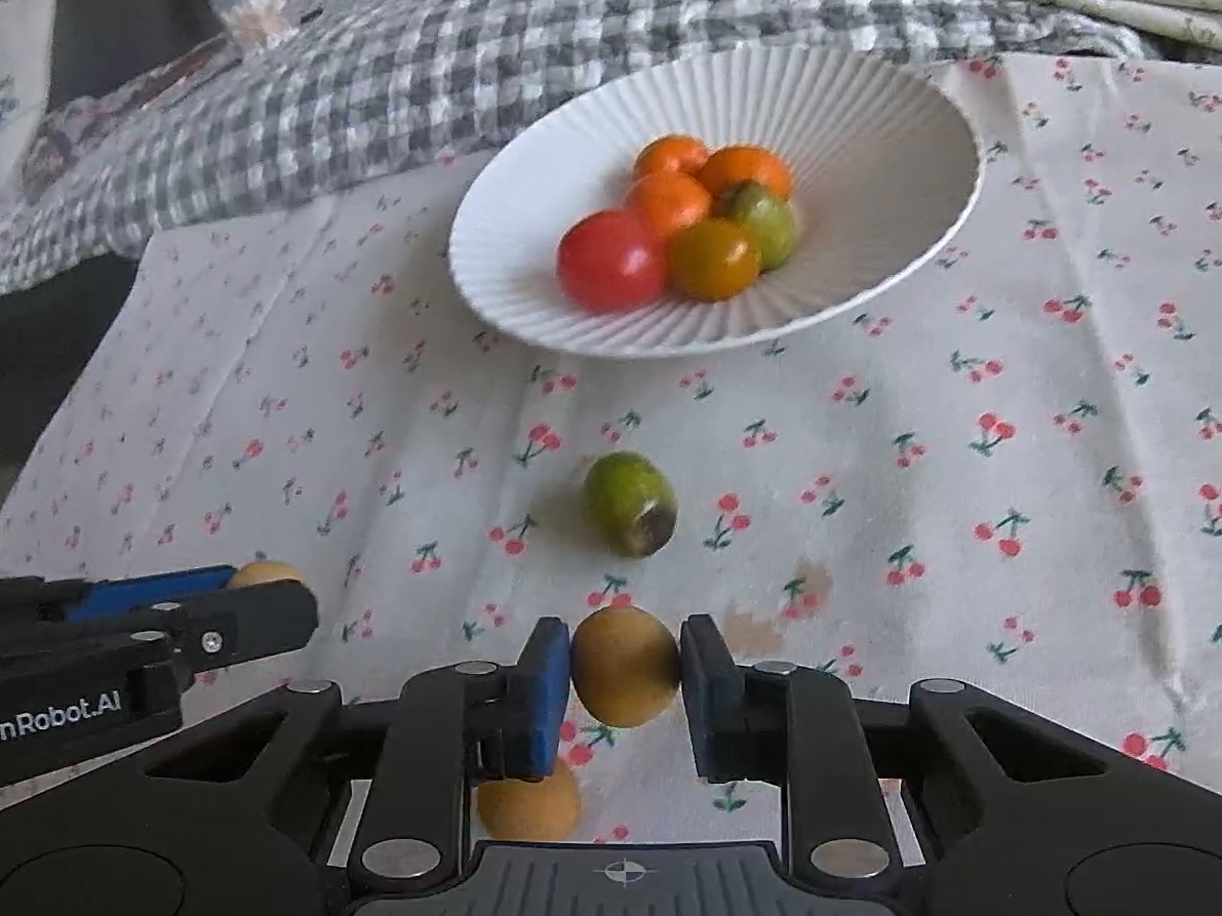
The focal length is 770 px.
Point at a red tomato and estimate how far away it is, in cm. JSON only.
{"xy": [612, 262], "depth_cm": 25.0}
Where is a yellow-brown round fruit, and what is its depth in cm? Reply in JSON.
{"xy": [623, 655], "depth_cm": 12.4}
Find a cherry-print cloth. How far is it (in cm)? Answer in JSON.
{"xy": [1125, 470], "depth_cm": 19.5}
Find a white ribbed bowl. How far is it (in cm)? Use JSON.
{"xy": [879, 151], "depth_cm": 28.6}
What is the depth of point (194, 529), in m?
0.300
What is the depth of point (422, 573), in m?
0.249
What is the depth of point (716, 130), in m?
0.336
